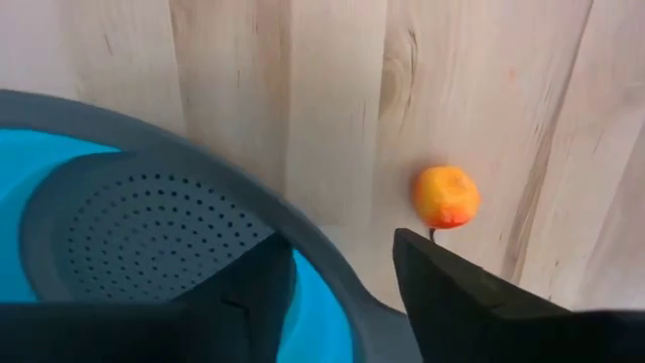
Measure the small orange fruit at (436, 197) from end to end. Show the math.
Real size ~ 3.0 cm
Edge pixels: (412, 197), (479, 197)
Size in pixels = 479 - 412 = 67 px
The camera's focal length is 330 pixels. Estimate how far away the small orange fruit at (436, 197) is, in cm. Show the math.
Depth = focal length * real size / size in pixels = 330 * 3.0 / 67 = 14.8 cm
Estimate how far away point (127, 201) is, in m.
0.155
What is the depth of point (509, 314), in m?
0.055
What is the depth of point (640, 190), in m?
0.178
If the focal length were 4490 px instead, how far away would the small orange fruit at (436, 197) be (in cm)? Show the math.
Depth = focal length * real size / size in pixels = 4490 * 3.0 / 67 = 201.0 cm
